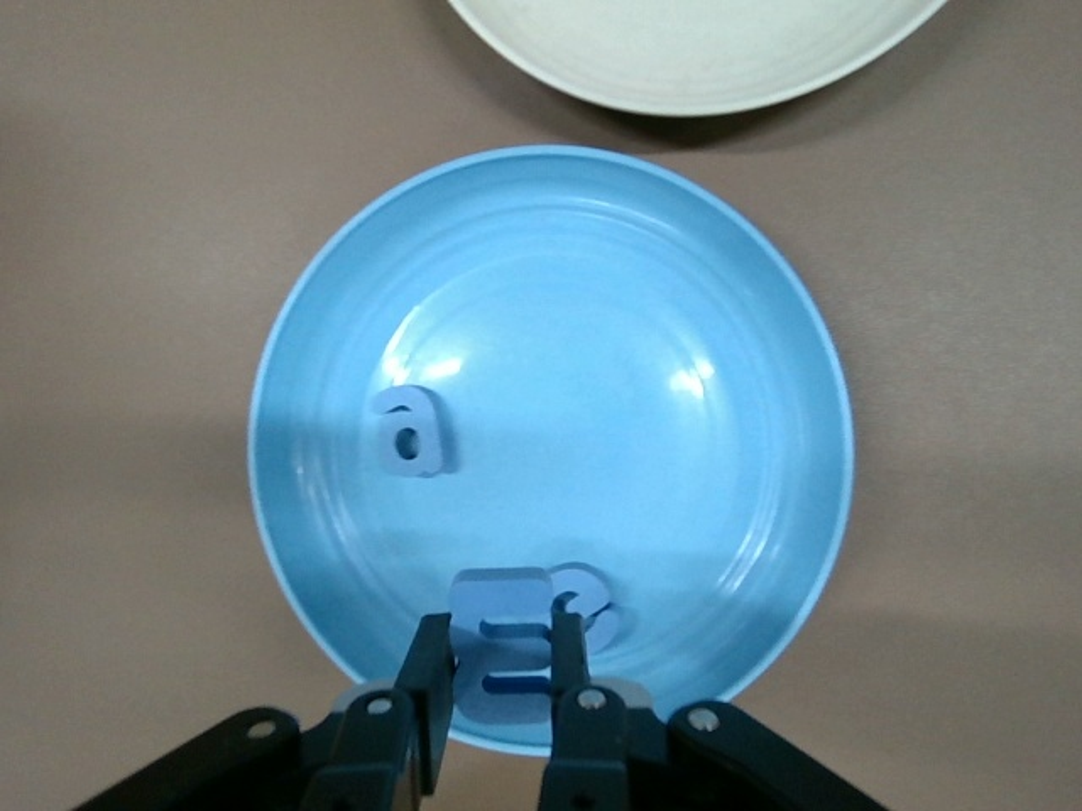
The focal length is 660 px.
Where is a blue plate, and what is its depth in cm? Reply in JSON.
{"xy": [743, 338], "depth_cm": 22.0}
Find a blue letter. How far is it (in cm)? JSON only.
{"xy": [501, 639], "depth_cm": 14.9}
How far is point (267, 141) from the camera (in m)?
0.254
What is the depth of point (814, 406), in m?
0.211
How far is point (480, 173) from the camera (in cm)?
21.4
